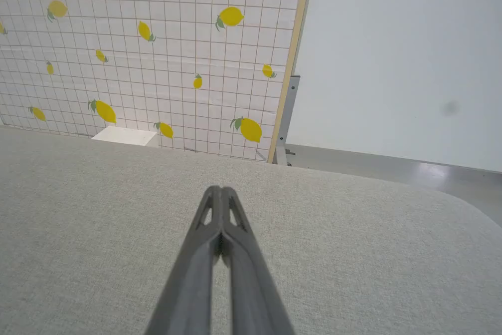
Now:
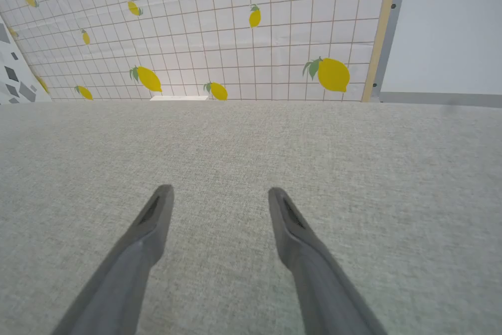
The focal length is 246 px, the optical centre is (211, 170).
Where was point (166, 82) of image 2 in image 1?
[121, 116]
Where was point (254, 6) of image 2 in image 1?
[198, 75]
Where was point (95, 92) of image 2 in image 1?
[49, 115]
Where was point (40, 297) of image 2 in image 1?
[87, 245]
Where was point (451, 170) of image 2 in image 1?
[267, 198]
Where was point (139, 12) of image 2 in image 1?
[105, 60]
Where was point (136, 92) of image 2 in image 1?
[91, 120]
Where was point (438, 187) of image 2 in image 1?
[259, 204]
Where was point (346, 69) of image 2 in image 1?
[259, 127]
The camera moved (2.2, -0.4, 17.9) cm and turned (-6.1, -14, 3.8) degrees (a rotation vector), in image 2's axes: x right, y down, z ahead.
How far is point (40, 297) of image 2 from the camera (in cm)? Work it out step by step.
Same point in image 1: (87, 245)
Lens distortion: small
Corrected for the turn = (87, 245) rotated by (6.1, 14, -3.8) degrees = (161, 217)
Shift in x = 161 - 40 = 121 px
Pixels from centre = 161 - 211 = -50 px
Depth = (focal length · move right - pixels from centre · move ahead) / shift = (246 · 2.2 - (-50) · 17.9) / 121 = (541.2 - (-895)) / 121 = 1436.2 / 121 = 11.9 cm
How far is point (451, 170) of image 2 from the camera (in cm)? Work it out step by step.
Same point in image 1: (267, 198)
Lens distortion: too large to triangulate
Depth ≈ 13.8 cm
